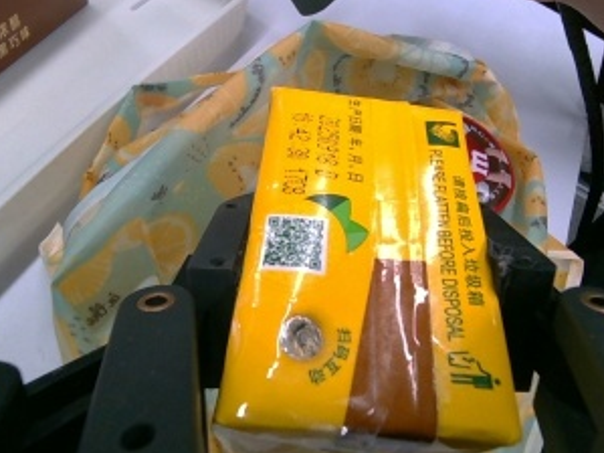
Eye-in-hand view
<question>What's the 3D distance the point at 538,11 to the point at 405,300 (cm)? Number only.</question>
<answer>48.9</answer>
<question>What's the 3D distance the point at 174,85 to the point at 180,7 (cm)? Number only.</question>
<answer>12.1</answer>
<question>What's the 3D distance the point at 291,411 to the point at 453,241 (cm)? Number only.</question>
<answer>4.3</answer>
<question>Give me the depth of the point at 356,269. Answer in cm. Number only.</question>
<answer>7.8</answer>
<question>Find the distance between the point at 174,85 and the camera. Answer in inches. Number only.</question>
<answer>9.3</answer>
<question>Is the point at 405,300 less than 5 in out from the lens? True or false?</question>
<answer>True.</answer>
